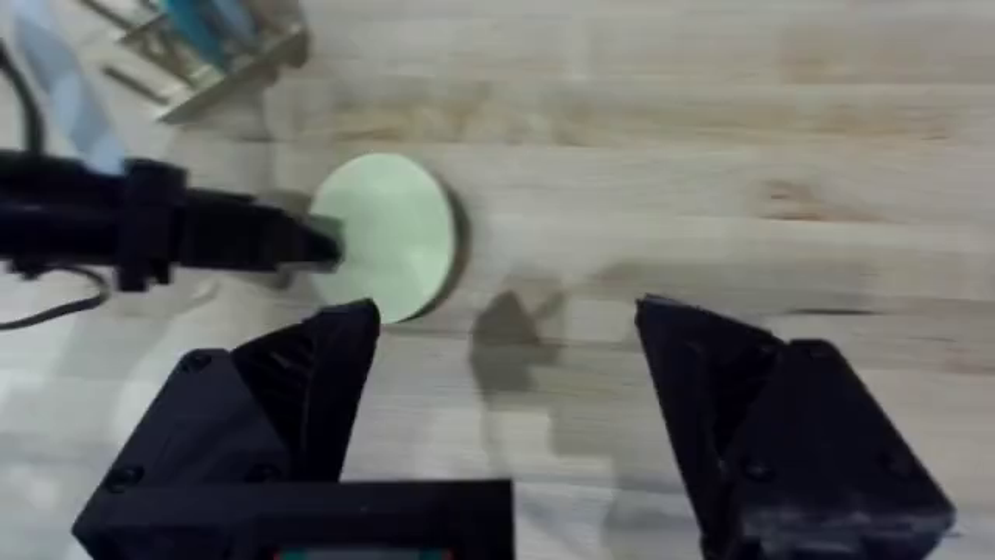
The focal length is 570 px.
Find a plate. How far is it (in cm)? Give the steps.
Position in the image: (389, 234)
Edge pixels: (381, 152), (388, 322)
Size in the image = √((388 - 381)² + (322 - 152)²) = 170 px
Real size ≈ 11.8 cm
Depth = focal length · real size / size in the image = 570 · 11.8 / 170 = 39.6 cm
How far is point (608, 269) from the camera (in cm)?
37.7
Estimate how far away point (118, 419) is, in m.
0.413
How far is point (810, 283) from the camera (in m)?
0.361
